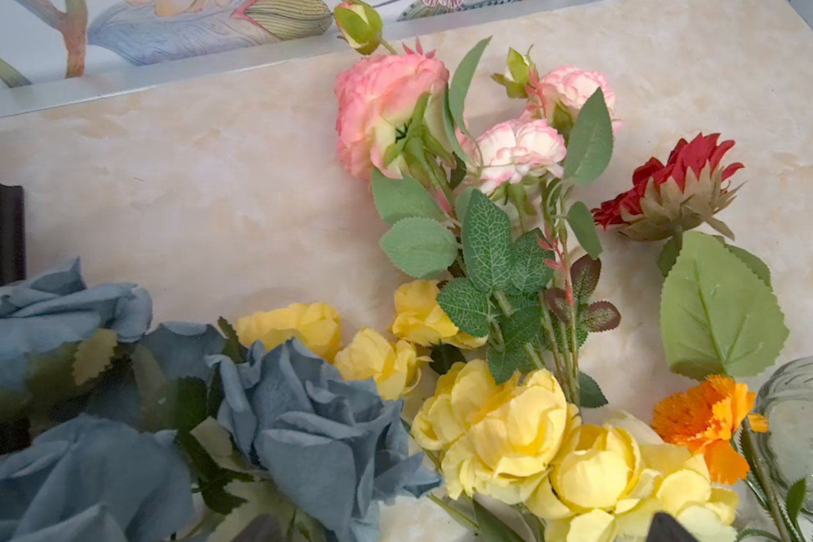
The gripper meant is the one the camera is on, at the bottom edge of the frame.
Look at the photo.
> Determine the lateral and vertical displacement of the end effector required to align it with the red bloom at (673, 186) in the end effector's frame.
Right: 4.9 inches and up: 1.1 inches.
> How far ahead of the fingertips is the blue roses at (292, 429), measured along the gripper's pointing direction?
1.7 inches.
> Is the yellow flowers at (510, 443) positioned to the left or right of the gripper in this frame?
Right.
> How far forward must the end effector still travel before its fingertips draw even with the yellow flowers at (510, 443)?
2.7 inches.
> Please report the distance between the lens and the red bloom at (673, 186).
10.1 inches.
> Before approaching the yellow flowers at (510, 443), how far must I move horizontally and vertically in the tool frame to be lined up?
Right: 0.7 inches and down: 1.6 inches.
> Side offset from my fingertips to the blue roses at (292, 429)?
Left: 2.2 inches.
